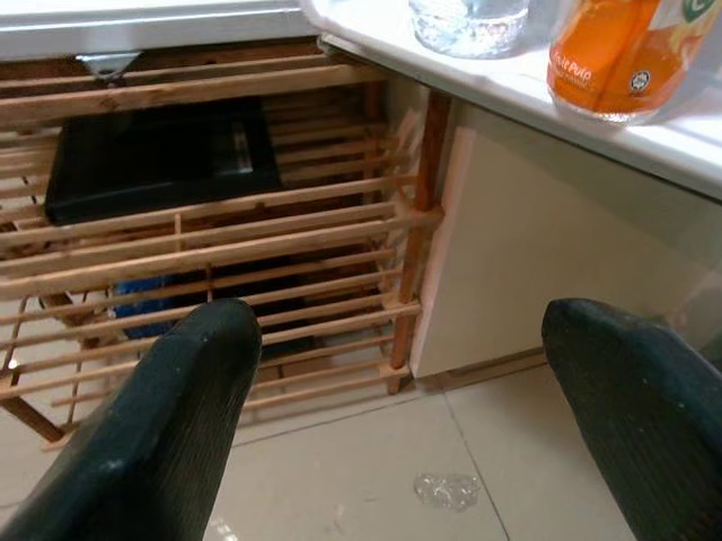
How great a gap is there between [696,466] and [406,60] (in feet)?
0.92

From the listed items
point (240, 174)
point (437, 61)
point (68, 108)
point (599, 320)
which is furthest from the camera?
point (240, 174)

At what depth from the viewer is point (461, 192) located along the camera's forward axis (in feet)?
1.62

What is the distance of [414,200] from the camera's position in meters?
0.55

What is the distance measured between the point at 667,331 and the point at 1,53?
1.543 ft

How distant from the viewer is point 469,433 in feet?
2.68

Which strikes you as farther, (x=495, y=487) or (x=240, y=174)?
(x=495, y=487)

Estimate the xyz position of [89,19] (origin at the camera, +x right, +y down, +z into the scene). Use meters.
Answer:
(-0.214, -0.196, 0.354)

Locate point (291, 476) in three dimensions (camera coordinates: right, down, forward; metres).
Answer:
(-0.124, 0.350, 0.779)

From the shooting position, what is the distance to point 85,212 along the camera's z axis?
19.44 inches

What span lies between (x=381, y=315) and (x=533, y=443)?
1.235 ft

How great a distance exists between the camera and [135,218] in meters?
0.48

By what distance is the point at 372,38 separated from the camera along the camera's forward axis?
30.9 cm

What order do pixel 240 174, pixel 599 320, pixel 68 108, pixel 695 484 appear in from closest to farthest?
pixel 695 484, pixel 599 320, pixel 68 108, pixel 240 174

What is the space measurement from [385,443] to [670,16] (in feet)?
2.47

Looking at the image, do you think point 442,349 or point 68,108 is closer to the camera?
point 68,108

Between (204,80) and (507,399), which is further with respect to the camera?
(507,399)

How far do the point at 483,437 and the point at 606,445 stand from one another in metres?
0.80

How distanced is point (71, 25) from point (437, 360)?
2.201 ft

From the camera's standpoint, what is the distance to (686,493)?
61 millimetres

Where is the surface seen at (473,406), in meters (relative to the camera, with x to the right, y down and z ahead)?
(0.200, 0.250, 0.842)

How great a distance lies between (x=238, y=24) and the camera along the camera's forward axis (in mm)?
374

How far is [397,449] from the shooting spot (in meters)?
0.80
